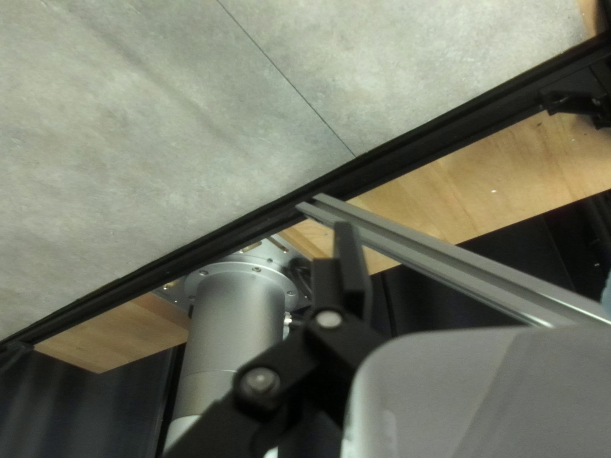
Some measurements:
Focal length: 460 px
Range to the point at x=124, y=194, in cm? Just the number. 38.0
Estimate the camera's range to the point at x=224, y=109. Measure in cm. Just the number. 31.3
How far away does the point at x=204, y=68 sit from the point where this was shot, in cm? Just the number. 28.9
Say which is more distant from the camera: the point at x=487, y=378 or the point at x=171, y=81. point at x=171, y=81
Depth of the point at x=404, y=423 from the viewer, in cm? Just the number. 6.9
